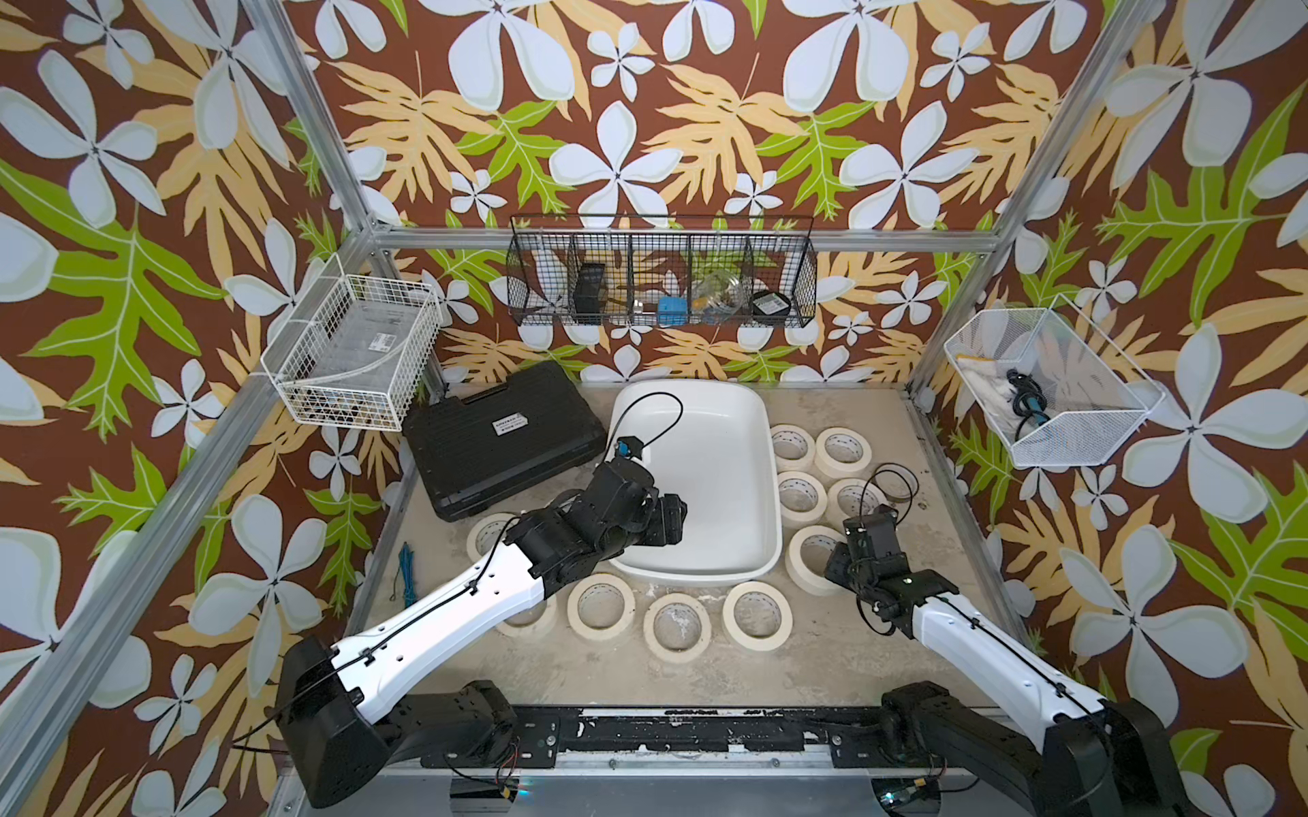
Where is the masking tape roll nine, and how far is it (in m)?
(678, 657), 0.799 m
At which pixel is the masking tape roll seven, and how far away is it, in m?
(618, 628), 0.833 m
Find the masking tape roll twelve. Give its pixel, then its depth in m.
(757, 616), 0.880 m
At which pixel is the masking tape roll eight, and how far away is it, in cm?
(794, 449), 111.5 cm
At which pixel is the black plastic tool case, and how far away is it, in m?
(494, 444), 1.039 m
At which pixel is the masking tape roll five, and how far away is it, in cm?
(841, 452), 111.0 cm
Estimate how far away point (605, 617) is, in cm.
87.6
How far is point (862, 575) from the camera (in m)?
0.71
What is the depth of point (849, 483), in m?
1.01
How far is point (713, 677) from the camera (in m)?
0.81
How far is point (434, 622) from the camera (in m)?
0.45
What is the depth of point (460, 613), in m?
0.46
